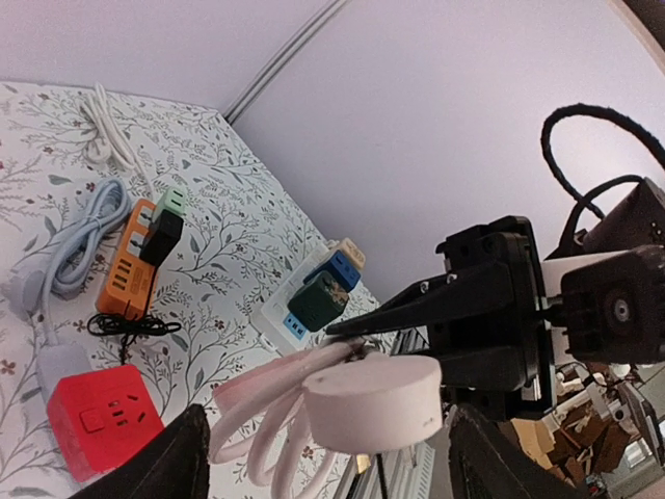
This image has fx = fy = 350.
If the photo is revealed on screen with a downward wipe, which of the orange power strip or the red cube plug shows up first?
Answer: the orange power strip
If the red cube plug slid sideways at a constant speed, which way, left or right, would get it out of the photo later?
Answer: right
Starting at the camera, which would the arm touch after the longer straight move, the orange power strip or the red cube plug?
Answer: the orange power strip
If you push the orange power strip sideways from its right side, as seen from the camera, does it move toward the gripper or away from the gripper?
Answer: away from the gripper
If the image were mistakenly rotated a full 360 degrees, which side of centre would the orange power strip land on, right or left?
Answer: left
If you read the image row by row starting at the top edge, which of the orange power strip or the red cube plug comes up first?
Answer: the orange power strip
